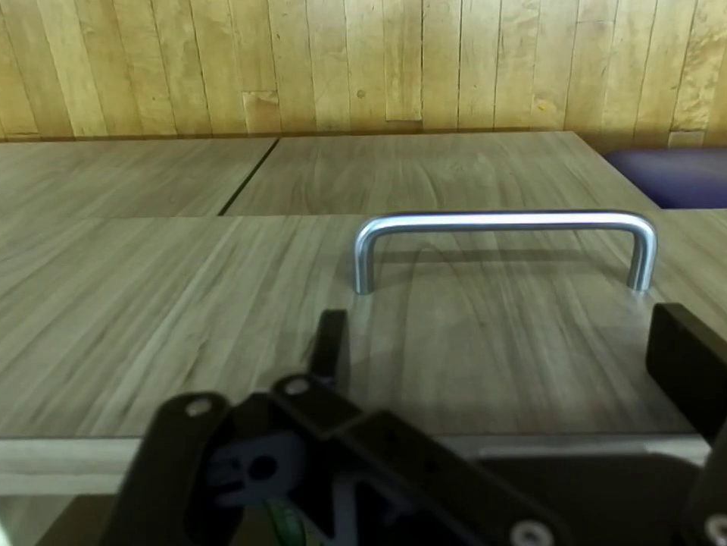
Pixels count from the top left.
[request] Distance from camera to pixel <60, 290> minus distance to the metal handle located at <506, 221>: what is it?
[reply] 0.032 m.
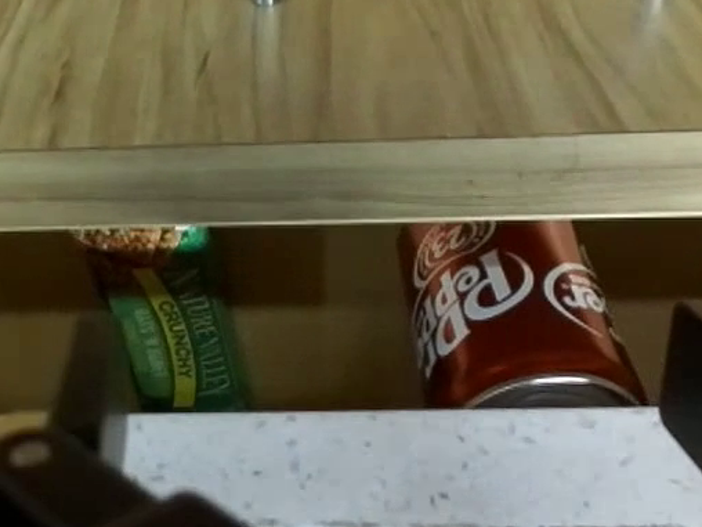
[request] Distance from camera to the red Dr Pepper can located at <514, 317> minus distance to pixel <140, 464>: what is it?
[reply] 0.051 m.
